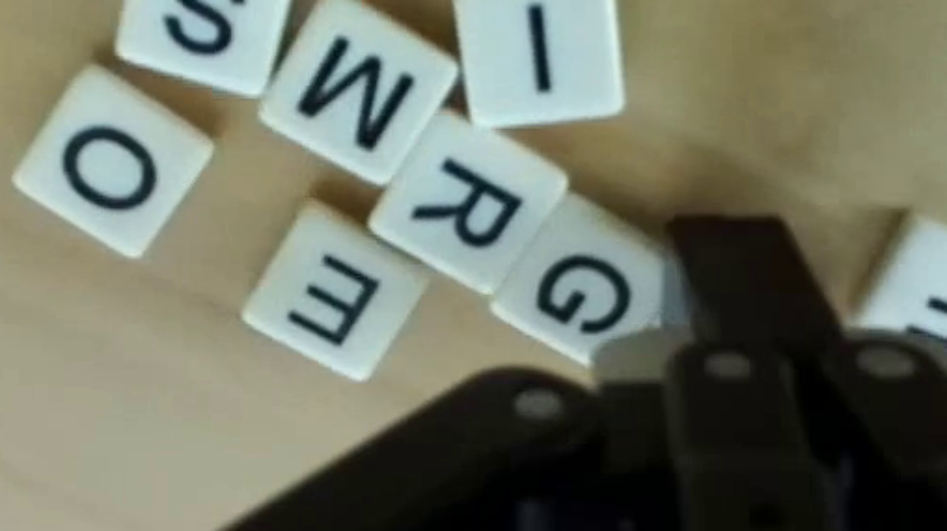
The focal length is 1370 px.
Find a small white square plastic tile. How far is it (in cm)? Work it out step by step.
Position in the image: (476, 189)
Edges: (431, 265), (506, 136)
Size in pixels = √((506 − 431)² + (265 − 136)²) = 149 px
Actual size ≈ 2.0 cm
Distance = focal length × actual size ÷ size in pixels = 1370 × 2.0 ÷ 149 = 18.4 cm
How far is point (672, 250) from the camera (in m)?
0.161
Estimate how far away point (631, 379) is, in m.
0.150
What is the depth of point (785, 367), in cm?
12.8
